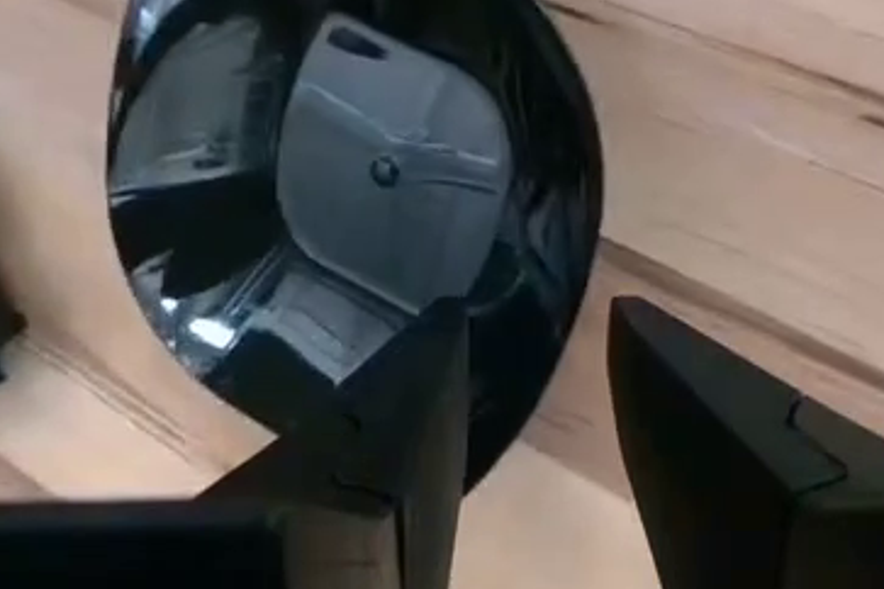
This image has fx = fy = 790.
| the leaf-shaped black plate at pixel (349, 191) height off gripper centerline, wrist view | Up: 12 millimetres |
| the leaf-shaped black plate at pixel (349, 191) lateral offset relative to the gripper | Left: 30 millimetres |
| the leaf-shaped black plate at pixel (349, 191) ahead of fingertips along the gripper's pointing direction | 20 millimetres |
